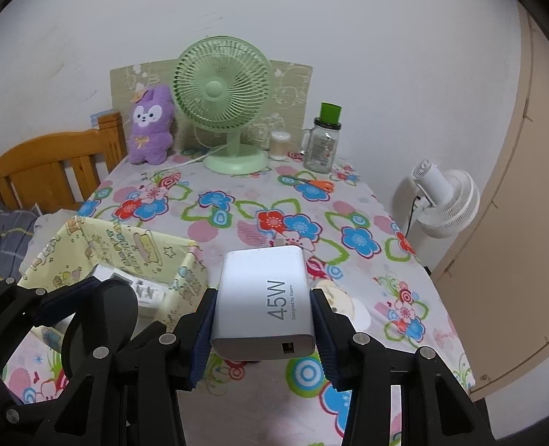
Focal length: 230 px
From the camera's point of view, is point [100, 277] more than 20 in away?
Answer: nope
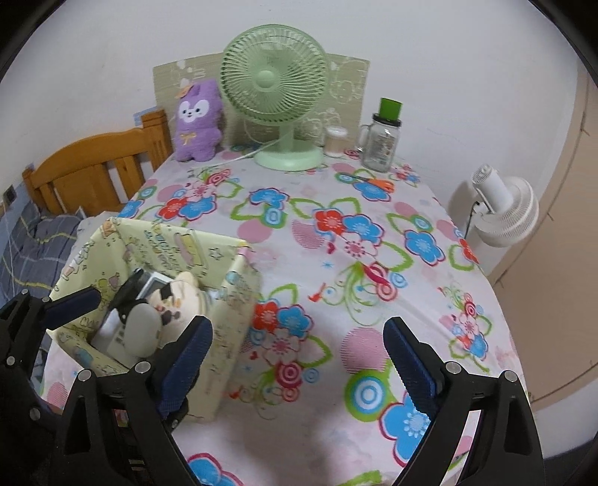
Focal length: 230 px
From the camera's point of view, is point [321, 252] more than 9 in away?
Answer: yep
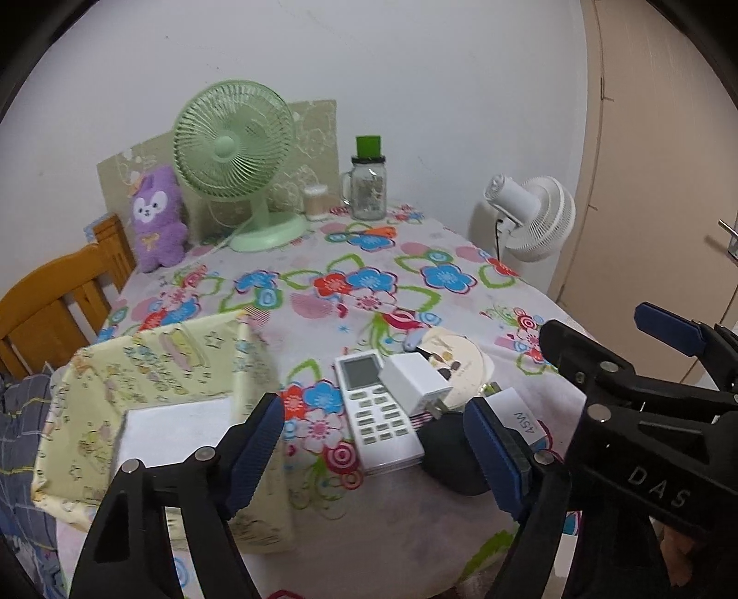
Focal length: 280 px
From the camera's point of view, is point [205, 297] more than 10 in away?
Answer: yep
